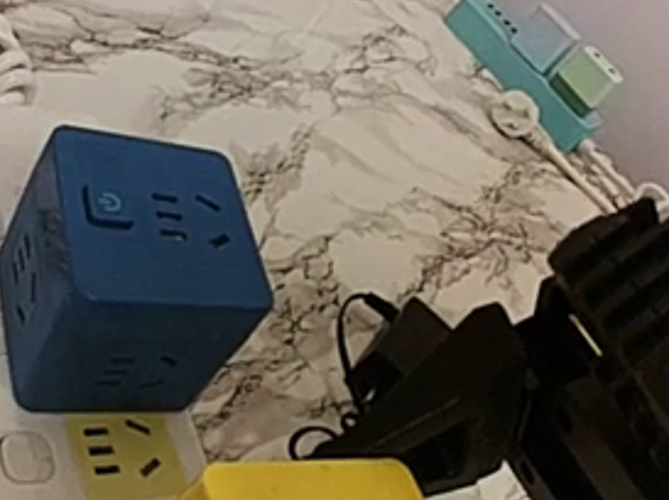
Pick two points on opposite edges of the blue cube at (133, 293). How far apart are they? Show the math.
Real size: about 8.0 cm
Edge pixels: (133, 138), (133, 410)
Size in pixels = 410 - 138 = 272 px
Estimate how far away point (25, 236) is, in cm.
21.7
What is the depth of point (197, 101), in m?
0.410
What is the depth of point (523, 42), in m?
0.665
